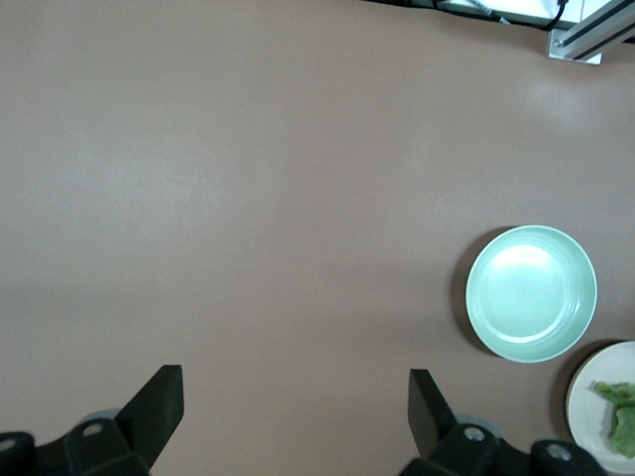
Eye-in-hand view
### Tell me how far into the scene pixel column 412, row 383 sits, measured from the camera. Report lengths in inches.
5.6 in.

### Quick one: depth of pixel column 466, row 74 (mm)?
555 mm.

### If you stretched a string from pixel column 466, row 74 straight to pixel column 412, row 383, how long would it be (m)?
0.538 m.

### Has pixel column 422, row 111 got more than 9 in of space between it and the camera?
Yes.

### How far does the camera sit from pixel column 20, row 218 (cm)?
51.2 cm.

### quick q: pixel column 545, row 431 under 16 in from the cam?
No.

